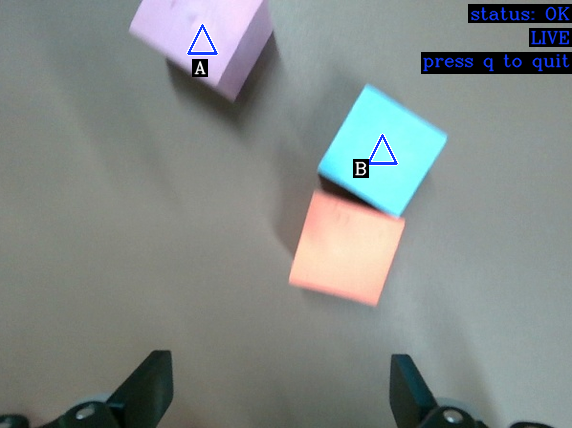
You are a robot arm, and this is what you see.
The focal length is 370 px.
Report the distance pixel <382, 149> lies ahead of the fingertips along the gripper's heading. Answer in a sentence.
I'd say 7.8 cm.
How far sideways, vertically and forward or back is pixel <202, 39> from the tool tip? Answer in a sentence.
Shift 5.2 cm left, 17.4 cm up and 7.3 cm forward.
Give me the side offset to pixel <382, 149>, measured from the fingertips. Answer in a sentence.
My estimate is 5.8 cm right.
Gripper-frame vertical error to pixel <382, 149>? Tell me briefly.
10.8 cm up in the tool frame.
